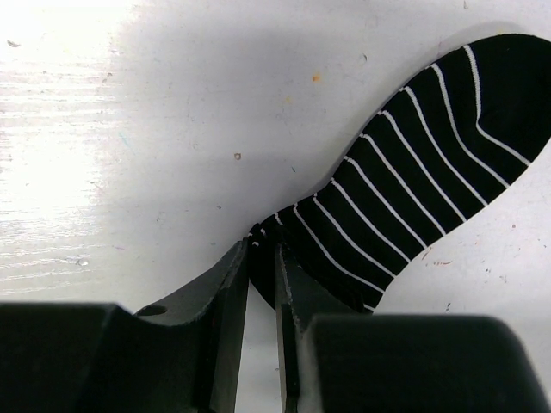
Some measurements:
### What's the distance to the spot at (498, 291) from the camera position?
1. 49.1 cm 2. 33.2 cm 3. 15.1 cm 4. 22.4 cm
4

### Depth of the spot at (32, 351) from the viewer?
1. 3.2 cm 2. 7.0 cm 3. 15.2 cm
1

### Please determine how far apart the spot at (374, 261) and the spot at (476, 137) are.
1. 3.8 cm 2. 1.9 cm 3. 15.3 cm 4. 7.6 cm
4

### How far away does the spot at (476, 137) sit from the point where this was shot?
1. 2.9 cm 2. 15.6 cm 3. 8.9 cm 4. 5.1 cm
2

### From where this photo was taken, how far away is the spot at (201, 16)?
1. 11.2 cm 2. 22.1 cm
1

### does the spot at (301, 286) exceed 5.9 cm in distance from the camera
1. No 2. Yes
2

